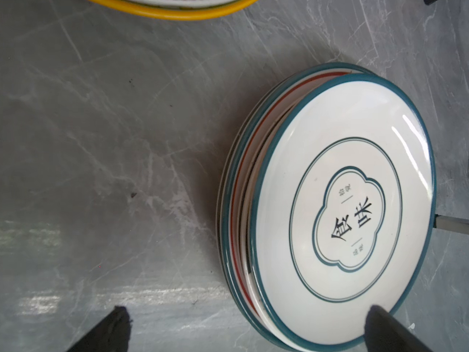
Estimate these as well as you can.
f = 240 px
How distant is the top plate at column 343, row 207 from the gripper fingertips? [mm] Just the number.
115
